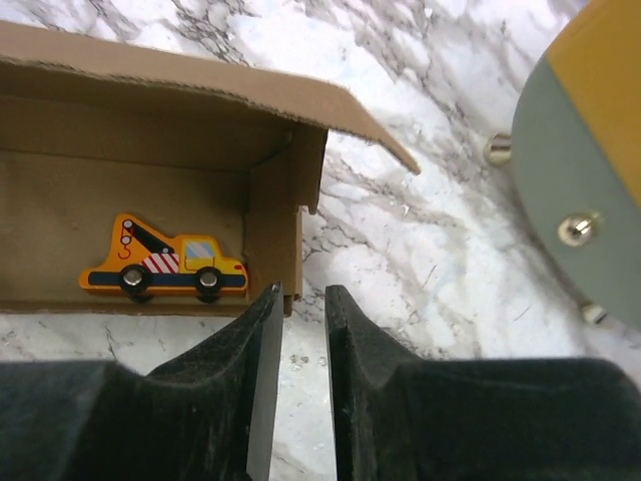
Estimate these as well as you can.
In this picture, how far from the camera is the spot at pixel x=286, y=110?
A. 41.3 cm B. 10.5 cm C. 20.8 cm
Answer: B.
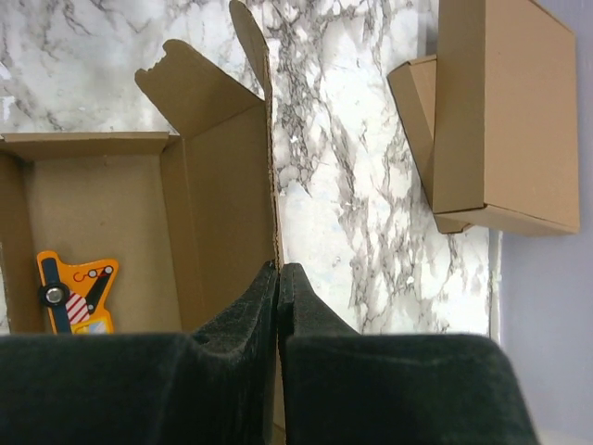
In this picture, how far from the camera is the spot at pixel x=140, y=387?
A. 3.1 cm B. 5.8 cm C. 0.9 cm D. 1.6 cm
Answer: A.
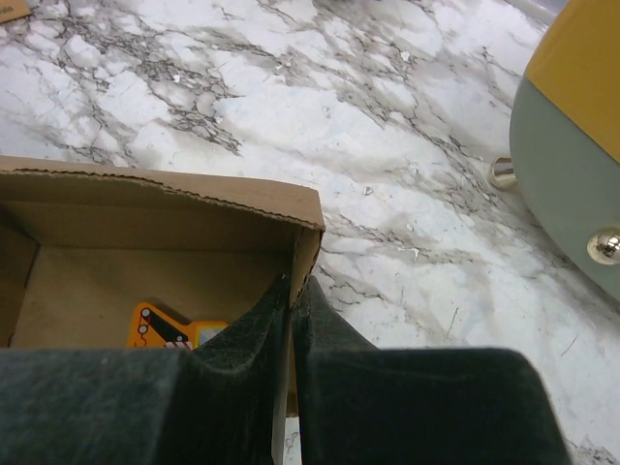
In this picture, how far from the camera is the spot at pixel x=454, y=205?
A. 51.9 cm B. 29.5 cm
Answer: B.
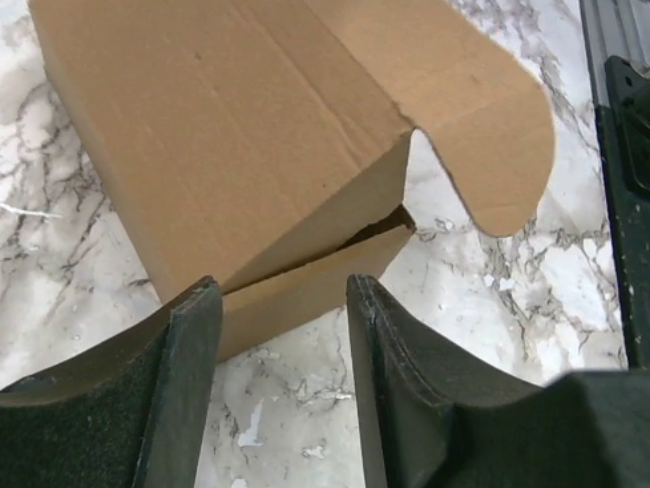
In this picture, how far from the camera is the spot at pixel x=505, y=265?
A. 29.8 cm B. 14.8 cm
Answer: A.
